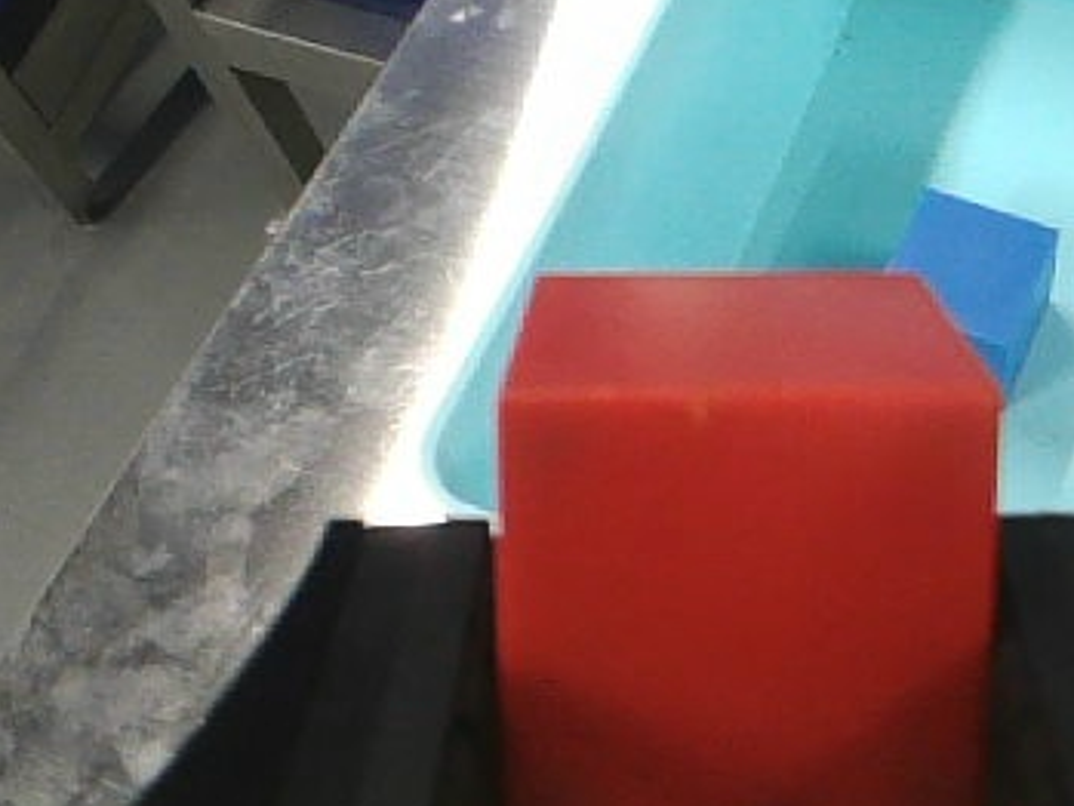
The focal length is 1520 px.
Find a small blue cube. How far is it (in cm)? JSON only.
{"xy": [980, 275], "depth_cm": 35.3}
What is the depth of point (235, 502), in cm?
36.3
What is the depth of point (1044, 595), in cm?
10.4
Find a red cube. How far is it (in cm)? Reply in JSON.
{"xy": [749, 570], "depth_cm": 10.2}
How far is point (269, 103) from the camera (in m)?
1.054
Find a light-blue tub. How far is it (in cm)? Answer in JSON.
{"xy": [675, 44], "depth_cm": 33.5}
